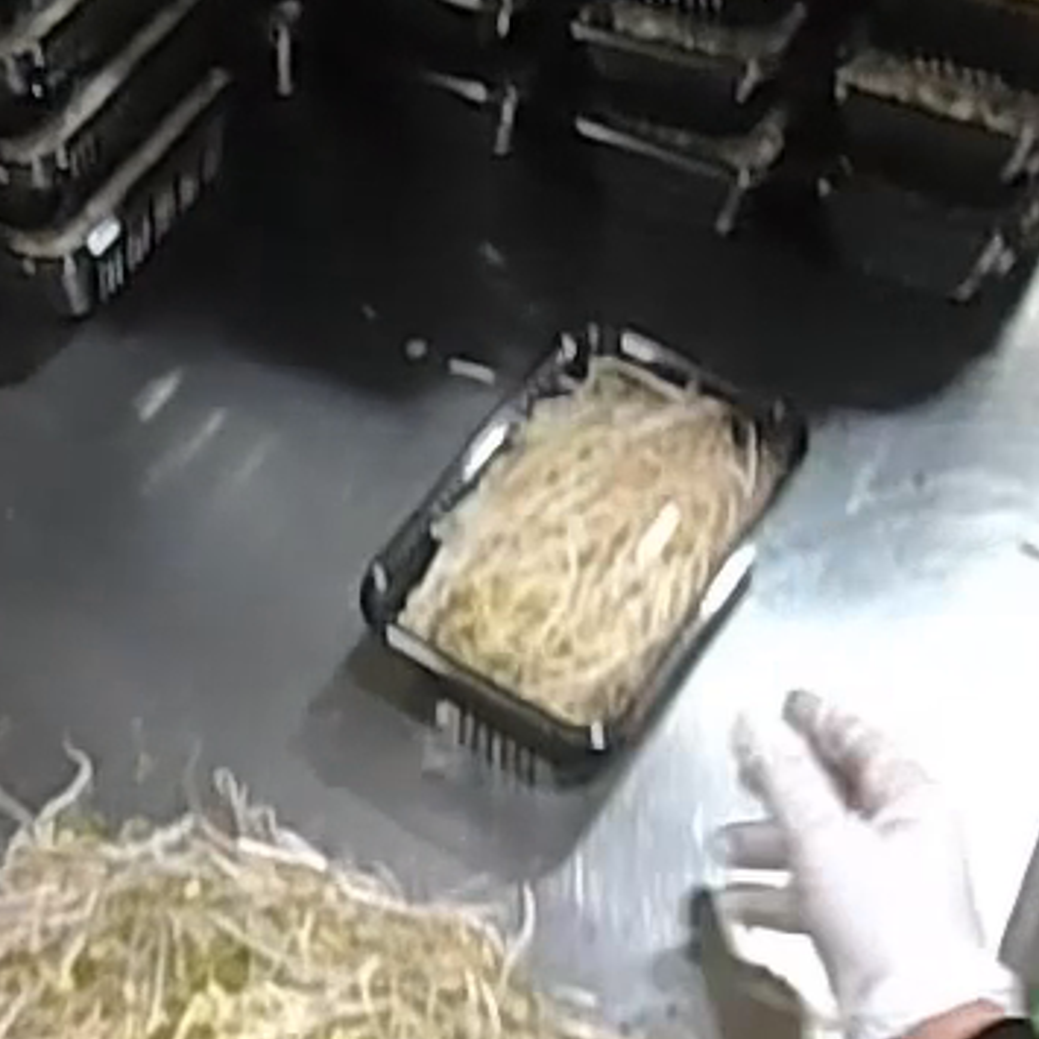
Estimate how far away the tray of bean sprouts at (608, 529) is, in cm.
73.9
